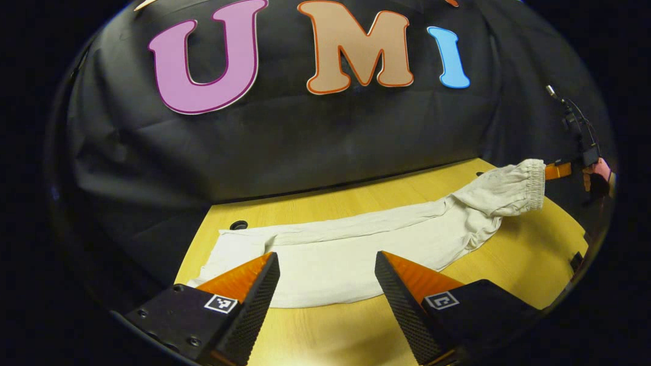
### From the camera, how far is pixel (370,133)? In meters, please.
That's 0.526 meters.

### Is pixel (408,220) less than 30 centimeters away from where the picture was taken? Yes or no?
no

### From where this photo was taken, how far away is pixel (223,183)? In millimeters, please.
Its depth is about 504 millimeters.

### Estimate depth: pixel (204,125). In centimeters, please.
38.7 centimeters from the camera.

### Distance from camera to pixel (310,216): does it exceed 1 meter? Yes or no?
no

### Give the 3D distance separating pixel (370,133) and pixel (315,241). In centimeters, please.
Approximately 36.0 centimeters.

